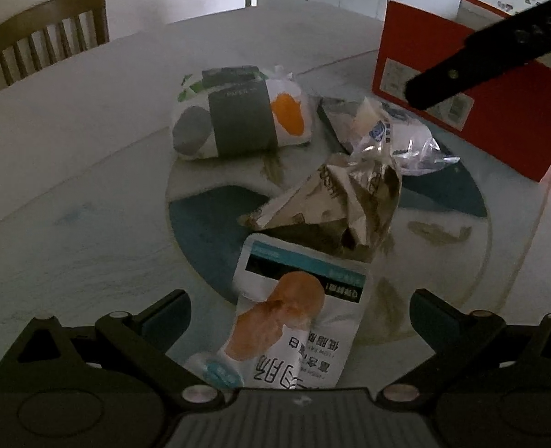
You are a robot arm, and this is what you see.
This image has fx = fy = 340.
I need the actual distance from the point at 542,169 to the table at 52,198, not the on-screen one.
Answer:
422 millimetres.
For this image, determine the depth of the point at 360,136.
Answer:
229 millimetres.
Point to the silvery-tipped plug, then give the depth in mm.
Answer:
No silvery-tipped plug in view.
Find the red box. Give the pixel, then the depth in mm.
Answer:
474,107, 267 millimetres
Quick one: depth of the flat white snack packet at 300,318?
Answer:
159 millimetres.
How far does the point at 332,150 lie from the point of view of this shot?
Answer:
269 millimetres.
